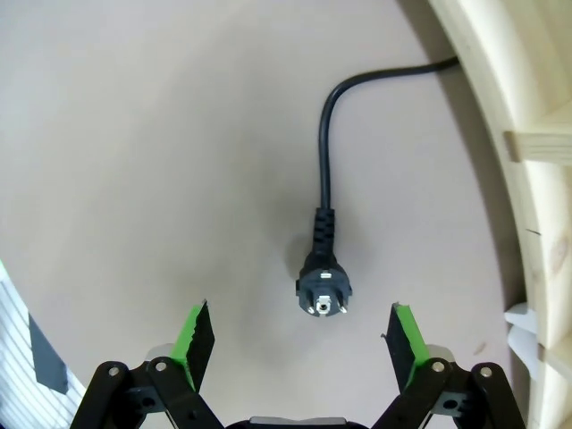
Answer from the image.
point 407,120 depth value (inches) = 8.5
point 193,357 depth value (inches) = 4.3
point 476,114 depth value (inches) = 8.6
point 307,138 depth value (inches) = 8.4
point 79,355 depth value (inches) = 9.0
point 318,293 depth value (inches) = 7.8
